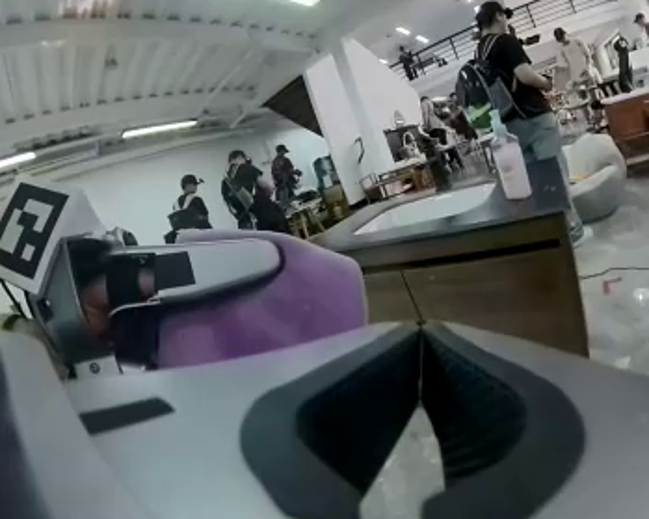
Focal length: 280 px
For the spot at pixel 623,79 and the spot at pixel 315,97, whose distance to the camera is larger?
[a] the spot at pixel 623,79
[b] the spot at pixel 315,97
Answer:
b
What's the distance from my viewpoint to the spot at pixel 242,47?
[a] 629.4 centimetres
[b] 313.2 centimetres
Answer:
b
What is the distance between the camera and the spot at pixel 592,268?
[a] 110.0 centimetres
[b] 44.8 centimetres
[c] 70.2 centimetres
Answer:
a
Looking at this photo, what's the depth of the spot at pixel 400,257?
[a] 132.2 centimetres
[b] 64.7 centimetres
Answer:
b
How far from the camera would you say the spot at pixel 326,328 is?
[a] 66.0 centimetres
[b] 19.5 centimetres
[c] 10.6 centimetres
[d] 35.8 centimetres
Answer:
b
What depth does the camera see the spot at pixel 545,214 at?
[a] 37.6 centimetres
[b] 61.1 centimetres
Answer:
a
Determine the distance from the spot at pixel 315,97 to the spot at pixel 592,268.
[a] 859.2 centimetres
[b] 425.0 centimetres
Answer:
b
